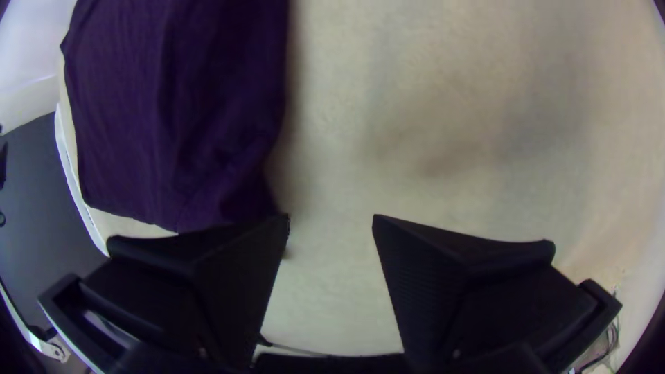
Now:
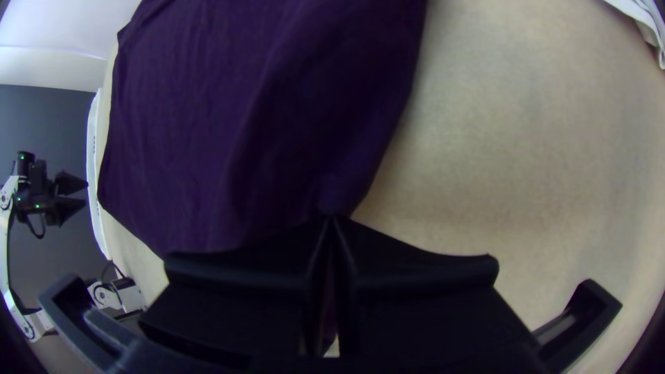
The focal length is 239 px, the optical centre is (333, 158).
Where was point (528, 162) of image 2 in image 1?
[404, 32]
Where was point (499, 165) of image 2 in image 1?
[371, 41]
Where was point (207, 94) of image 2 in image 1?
[140, 61]
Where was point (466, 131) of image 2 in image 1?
[333, 20]
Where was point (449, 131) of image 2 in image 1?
[318, 23]
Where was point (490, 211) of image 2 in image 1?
[373, 83]
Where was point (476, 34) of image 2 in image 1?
out of view
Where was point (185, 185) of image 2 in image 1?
[143, 143]
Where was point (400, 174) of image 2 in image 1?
[285, 70]
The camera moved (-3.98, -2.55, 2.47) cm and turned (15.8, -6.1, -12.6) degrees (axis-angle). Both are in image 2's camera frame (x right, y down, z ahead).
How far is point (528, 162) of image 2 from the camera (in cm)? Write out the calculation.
In image 1: (404, 32)
Lens distortion: too large to triangulate
Depth by eye ≈ 9.0 cm
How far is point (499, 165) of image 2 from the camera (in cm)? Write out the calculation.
In image 1: (371, 41)
Lens distortion: too large to triangulate
Depth by eye ≈ 9.7 cm
